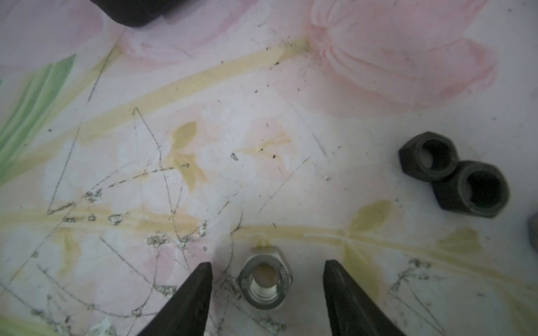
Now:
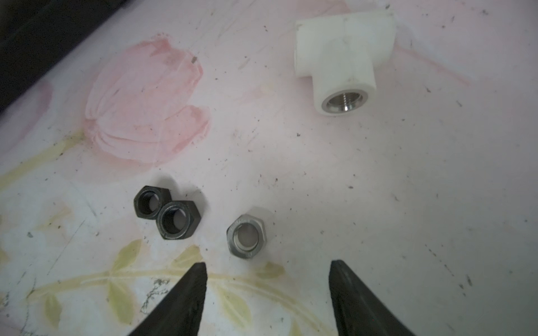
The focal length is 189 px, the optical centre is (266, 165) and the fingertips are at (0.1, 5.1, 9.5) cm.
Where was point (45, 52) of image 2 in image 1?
out of view
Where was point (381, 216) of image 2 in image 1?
out of view
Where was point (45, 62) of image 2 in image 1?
out of view
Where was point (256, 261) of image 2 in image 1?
out of view
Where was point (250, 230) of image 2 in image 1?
out of view
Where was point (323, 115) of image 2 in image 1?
out of view
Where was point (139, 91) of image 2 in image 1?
[390, 4]
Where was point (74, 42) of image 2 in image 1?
out of view
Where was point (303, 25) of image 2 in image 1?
out of view
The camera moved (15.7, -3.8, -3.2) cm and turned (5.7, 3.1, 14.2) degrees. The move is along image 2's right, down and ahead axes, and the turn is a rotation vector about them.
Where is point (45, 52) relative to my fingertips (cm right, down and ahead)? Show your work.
In image 1: out of view, so can't triangulate
Depth by eye ≈ 16.1 cm
Right of the camera ≈ -18.9 cm
Down from the camera ≈ -9.0 cm
Offset = (right, down, depth) - fingertips = (-18.9, -9.0, 16.1) - (0.1, 5.1, 9.5) = (-19.0, -14.1, 6.6) cm
If I closed now, would that point be between the fingertips? no
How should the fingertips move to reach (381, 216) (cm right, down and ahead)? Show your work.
In image 1: out of view, so can't triangulate
Depth by eye ≈ 12.9 cm
Right of the camera ≈ 7.9 cm
Down from the camera ≈ 3.3 cm
Offset = (right, down, depth) - fingertips = (7.9, 3.3, 12.9) - (0.1, 5.1, 9.5) = (7.8, -1.8, 3.4) cm
If I closed now, would that point be between the fingertips? no
